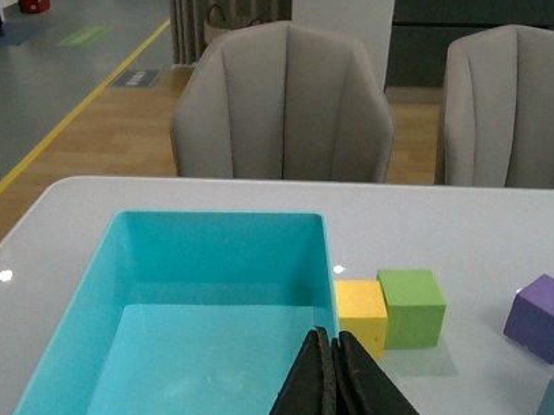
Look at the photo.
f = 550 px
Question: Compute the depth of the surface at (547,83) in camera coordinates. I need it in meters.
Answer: 1.031m

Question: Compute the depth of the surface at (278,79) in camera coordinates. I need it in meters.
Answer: 1.051m

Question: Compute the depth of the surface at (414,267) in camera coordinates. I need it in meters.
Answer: 0.701m

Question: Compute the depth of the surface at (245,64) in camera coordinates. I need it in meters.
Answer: 1.039m

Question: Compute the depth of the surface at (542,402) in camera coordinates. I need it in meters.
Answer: 0.475m

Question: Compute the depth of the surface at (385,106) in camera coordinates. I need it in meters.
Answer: 1.027m

